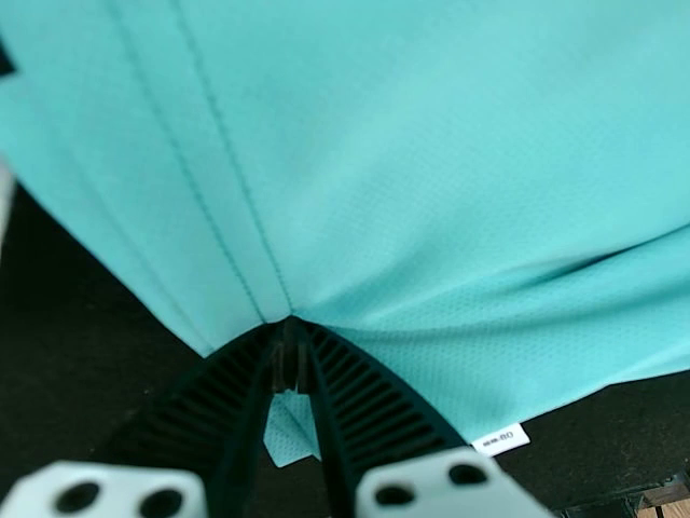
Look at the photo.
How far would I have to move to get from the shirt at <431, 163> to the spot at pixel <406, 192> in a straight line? 0.8 centimetres
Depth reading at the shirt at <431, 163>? 10.4 centimetres
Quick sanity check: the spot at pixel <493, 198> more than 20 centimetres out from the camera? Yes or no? no
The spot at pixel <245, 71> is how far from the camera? 8.8 centimetres
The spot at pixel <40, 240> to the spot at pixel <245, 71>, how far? 5.8 centimetres
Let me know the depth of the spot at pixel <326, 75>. 9.0 centimetres
